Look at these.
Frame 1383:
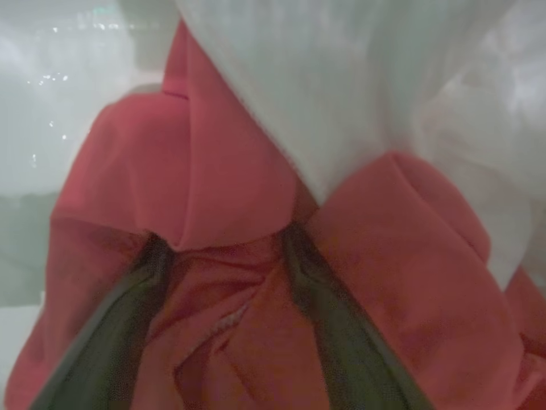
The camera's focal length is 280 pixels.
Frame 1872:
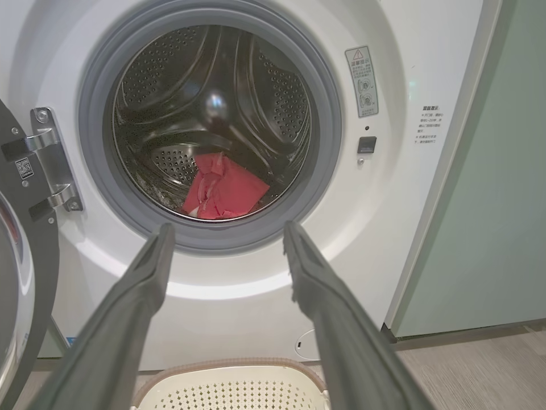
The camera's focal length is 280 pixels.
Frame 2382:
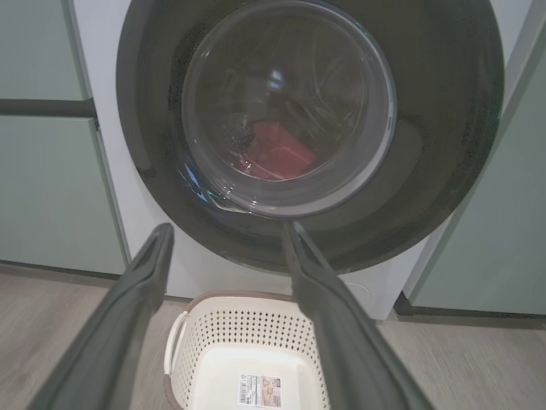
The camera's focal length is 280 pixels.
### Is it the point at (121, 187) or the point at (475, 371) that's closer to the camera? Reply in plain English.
The point at (121, 187), I think.

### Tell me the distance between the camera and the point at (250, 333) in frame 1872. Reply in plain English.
Roughly 51.5 centimetres.

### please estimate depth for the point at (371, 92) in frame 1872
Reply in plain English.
Estimated at 34.0 centimetres.

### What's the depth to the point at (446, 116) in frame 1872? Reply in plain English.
35.5 centimetres from the camera.

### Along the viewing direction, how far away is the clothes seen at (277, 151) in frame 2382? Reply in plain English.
The depth is 48.5 centimetres.

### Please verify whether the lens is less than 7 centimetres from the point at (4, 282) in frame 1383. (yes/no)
No

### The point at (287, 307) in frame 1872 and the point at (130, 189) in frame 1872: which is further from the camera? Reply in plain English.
I think the point at (287, 307) in frame 1872.

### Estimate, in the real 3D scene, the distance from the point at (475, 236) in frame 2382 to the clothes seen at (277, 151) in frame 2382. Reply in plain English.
That's roughly 39.4 centimetres.

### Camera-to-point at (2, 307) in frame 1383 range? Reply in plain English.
Maybe 9.9 centimetres.

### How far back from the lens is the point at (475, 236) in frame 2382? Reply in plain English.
That's 54.9 centimetres.

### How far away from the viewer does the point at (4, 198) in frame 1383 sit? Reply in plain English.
Somewhere near 8.5 centimetres.

